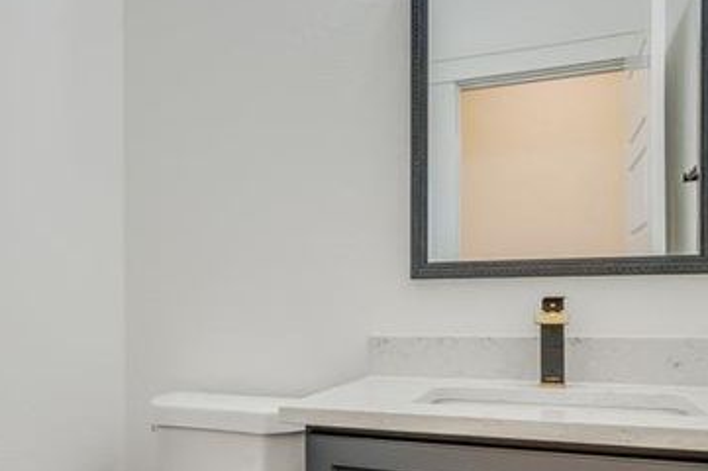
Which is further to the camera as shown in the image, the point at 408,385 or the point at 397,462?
the point at 408,385

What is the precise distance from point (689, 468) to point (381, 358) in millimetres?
790

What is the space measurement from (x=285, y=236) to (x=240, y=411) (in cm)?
51

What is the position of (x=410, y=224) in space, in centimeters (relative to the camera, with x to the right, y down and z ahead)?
(12, -2, 177)

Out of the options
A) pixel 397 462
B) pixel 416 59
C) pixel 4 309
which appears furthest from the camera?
pixel 416 59

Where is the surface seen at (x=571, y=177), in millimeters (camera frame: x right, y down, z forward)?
(472, -117, 1704)

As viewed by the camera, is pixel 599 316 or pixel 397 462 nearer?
pixel 397 462

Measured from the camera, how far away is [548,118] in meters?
1.73

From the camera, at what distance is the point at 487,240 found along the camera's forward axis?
173 cm

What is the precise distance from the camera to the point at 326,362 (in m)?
1.81

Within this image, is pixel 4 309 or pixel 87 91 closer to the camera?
pixel 4 309

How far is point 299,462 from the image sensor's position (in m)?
1.63

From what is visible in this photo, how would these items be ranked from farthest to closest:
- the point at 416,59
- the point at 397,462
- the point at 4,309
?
the point at 416,59
the point at 4,309
the point at 397,462

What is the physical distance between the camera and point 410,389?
5.09 ft

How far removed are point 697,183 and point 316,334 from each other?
35.9 inches

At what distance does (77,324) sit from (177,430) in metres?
0.43

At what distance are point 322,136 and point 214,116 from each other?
1.08ft

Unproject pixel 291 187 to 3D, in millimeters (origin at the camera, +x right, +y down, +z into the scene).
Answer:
(-186, -120, 1888)

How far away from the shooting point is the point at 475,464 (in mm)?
1142

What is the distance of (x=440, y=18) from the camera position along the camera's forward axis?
1.82 meters

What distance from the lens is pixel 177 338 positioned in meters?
1.92

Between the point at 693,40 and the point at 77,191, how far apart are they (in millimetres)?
1492

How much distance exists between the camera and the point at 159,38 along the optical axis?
204 centimetres
